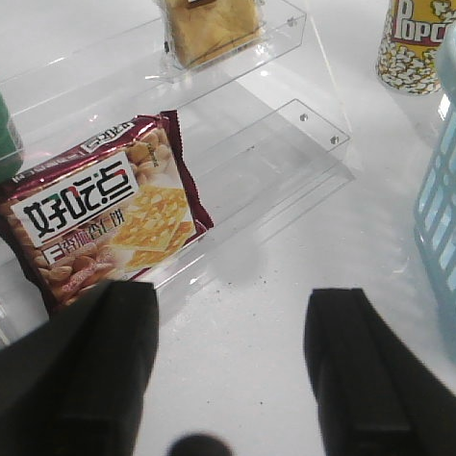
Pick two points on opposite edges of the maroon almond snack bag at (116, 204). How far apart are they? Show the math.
Actual size ≈ 13.4 cm
Edges: (16, 256), (186, 170)
Apparent size = √((186 − 16)² + (256 − 170)²) = 191 px
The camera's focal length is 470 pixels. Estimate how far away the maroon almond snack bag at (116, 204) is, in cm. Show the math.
Depth = focal length × actual size ÷ apparent size = 470 × 13.4 ÷ 191 = 33.0 cm
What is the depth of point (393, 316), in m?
0.388
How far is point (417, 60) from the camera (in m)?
0.525
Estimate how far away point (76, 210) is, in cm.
31.7
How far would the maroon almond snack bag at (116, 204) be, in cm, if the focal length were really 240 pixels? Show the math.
Depth = focal length × actual size ÷ apparent size = 240 × 13.4 ÷ 191 = 16.8 cm
